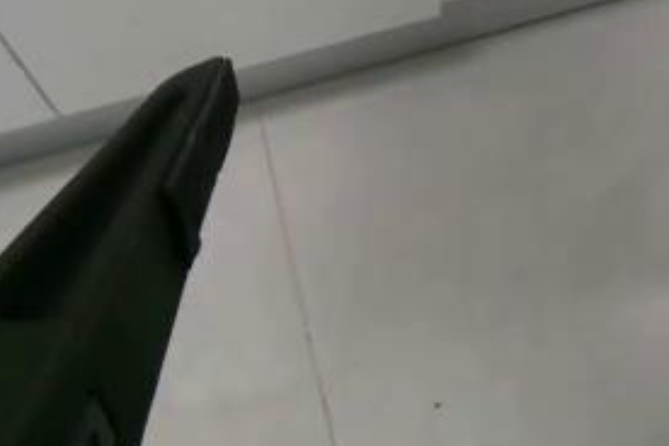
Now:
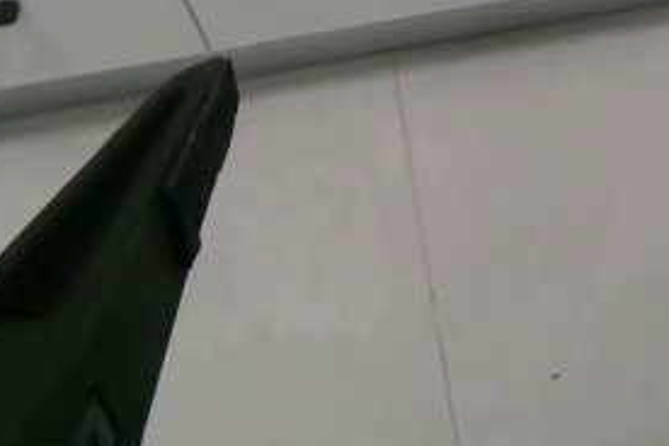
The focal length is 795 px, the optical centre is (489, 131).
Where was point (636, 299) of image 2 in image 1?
[512, 316]
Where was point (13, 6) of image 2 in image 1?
out of view
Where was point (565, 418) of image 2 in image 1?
[450, 443]
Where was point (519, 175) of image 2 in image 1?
[390, 208]
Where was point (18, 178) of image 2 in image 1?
out of view
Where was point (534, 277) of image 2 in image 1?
[410, 307]
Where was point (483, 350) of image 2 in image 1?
[364, 387]
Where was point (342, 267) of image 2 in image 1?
[216, 322]
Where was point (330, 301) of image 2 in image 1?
[205, 358]
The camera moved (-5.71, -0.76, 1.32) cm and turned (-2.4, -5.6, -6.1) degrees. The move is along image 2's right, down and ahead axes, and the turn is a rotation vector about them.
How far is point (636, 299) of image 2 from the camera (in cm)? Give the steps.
In image 1: (512, 316)
Lens distortion: small
Corrected for the turn = (512, 316) rotated by (2.4, 5.6, 6.1) degrees = (571, 288)
Shift in x = 571 − 636 = -65 px
Pixels from centre = 571 − 489 = 82 px
Depth = (focal length × move right − pixels from centre × move ahead) ÷ shift = (795 × (-5.71) − 82 × 1.32) ÷ (-65) = (-4539.45 − 108.24) ÷ (-65) = -4647.69 ÷ (-65) = 71.5 cm
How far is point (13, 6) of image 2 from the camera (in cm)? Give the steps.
In image 1: out of view, so can't triangulate
Estimated depth ≈ 65.4 cm
